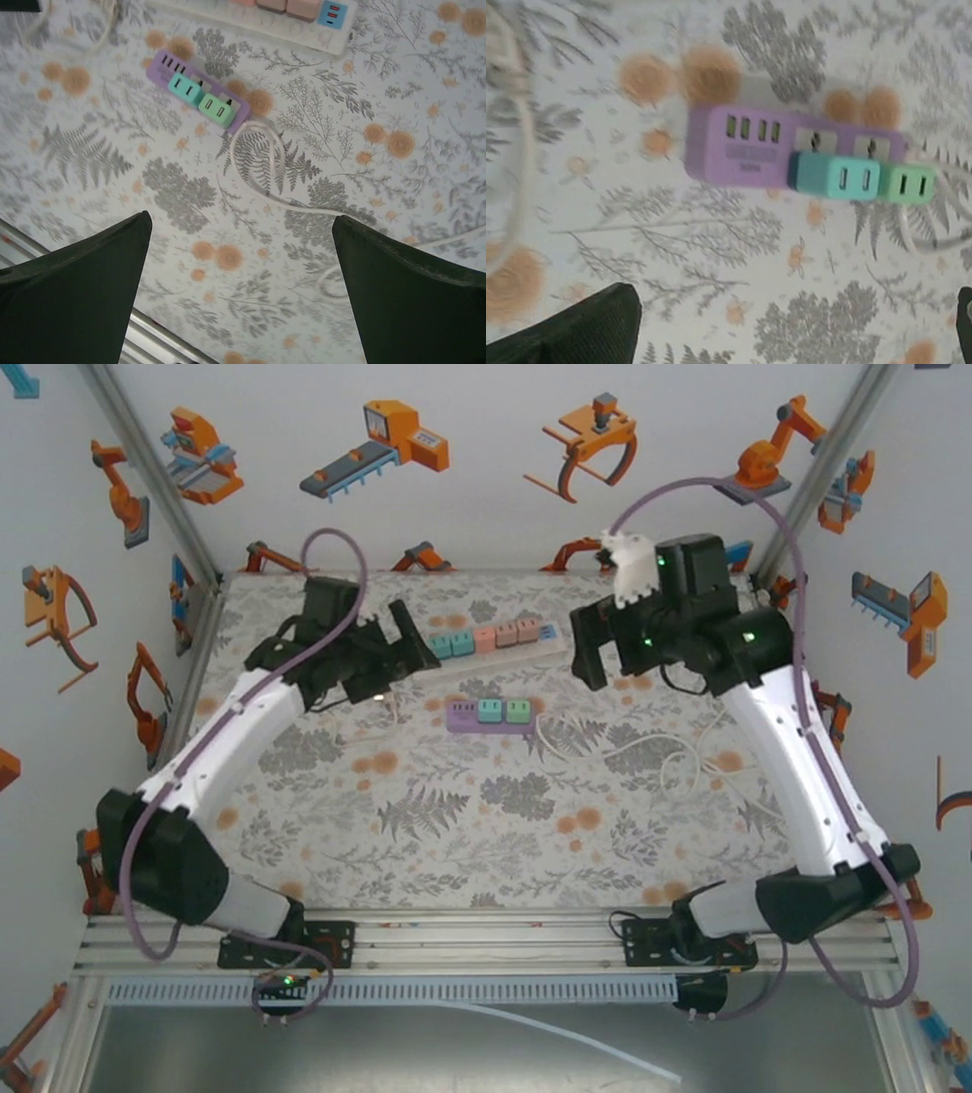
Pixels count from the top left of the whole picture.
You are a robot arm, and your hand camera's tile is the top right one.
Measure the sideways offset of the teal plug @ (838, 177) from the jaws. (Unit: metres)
Right by 0.024 m
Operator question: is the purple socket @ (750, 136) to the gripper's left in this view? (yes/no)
Yes
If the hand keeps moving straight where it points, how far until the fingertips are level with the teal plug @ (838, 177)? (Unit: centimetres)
13.9 cm
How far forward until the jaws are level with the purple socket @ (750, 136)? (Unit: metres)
0.168 m
